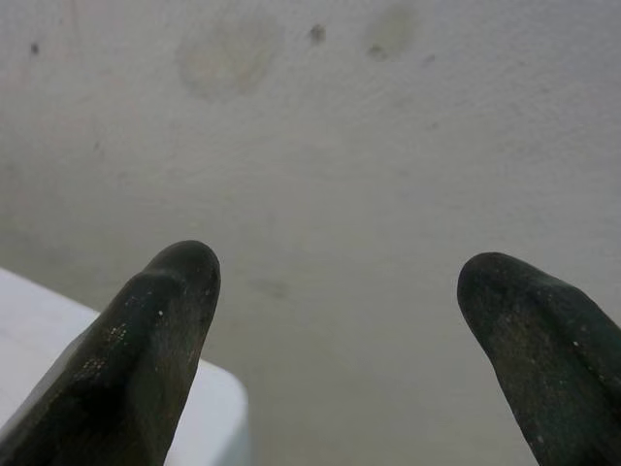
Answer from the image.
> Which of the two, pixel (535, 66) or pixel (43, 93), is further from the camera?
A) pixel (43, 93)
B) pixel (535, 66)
A) pixel (43, 93)
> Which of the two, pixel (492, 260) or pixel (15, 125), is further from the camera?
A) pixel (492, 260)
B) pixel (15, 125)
B) pixel (15, 125)
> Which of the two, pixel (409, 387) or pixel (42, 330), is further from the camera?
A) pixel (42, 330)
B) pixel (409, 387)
B) pixel (409, 387)
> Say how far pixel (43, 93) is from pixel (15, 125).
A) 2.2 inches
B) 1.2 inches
A) 2.2 inches
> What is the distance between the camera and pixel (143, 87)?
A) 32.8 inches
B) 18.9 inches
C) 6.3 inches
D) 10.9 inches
D) 10.9 inches
